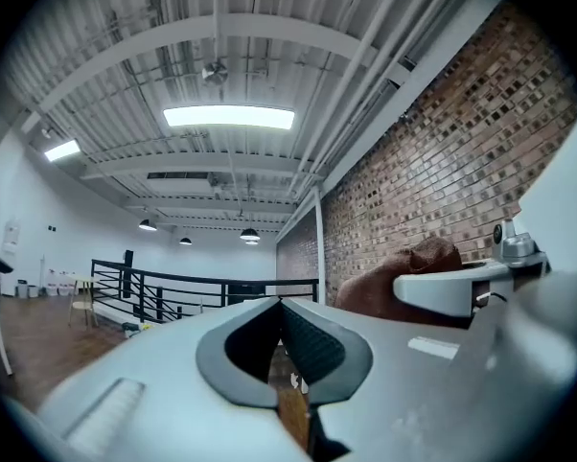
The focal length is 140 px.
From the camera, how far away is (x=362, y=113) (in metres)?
1.423

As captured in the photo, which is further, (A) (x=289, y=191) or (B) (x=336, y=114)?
(A) (x=289, y=191)

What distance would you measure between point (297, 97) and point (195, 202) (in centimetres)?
365.0

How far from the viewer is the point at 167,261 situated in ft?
15.856

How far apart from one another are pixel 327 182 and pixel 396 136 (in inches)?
54.55

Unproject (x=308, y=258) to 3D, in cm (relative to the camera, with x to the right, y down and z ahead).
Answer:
(42.5, 59.0, 308.3)

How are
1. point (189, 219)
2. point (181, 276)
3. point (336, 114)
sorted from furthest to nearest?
point (189, 219)
point (181, 276)
point (336, 114)

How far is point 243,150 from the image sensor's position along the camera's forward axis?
2.120m

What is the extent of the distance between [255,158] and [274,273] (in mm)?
4852

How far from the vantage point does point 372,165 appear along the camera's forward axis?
1.341 metres

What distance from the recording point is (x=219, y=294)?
1.884 m

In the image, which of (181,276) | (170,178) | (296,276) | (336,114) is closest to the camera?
(336,114)

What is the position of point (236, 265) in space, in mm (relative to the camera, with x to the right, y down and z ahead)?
(-2131, 1446, 5636)

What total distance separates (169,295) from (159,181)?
18.079 feet

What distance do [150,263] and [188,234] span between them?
1.941m

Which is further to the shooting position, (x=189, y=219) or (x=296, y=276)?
(x=189, y=219)

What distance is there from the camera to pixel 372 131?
4.183ft

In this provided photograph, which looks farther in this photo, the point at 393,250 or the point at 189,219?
the point at 189,219

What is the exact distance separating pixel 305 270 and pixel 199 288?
4.928 meters

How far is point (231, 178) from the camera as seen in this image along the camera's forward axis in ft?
9.082

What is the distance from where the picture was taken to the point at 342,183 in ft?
6.248

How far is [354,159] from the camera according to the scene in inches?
64.33

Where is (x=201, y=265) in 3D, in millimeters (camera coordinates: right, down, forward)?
(-3515, 1406, 5265)
